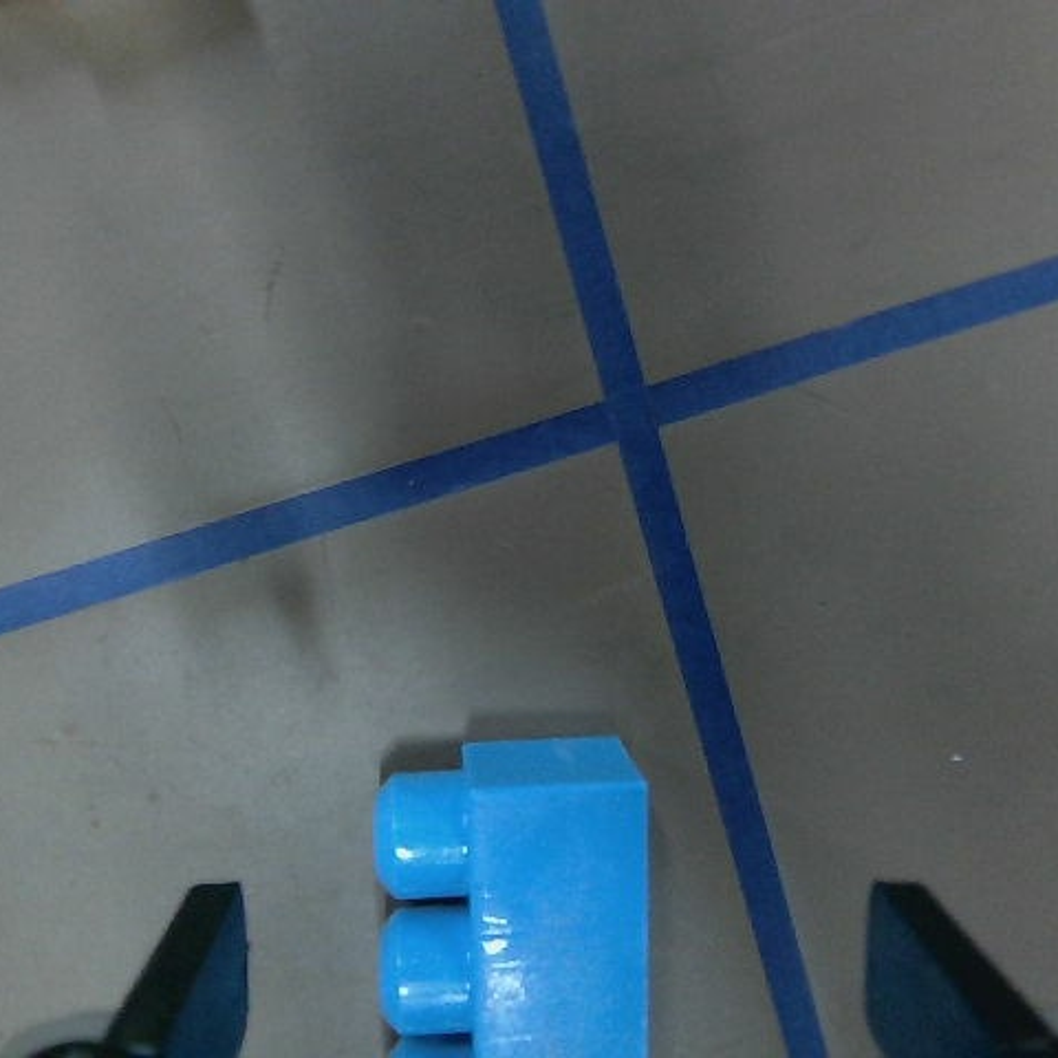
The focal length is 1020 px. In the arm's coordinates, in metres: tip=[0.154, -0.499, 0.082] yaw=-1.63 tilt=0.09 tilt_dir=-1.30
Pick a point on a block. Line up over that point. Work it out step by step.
Block: pixel (530, 838)
Going straight down, the gripper lands at: (525, 790)
Error right in the image ≈ 0.001 m
Error up in the image ≈ -0.010 m
Image right, in the arm's axes = (cos(yaw), sin(yaw)) = (cos(-1.63), sin(-1.63)) = (-0.059, -0.998)
Image up, in the arm's axes = (-sin(yaw), cos(yaw)) = (0.998, -0.059)
Move = error right · image right + error up · image up = 0.001 · (-0.059, -0.998) + (-0.010) · (0.998, -0.059) = (-0.010, 0.000) m
Goal = tip + move = (0.154, -0.499) + (-0.010, 0.000) = (0.144, -0.499) m
Distance to move = √((-0.010)² + 0.000²) = 0.010 m
Lined up already (within 0.02 m)? 0.010 < 0.02, so yes
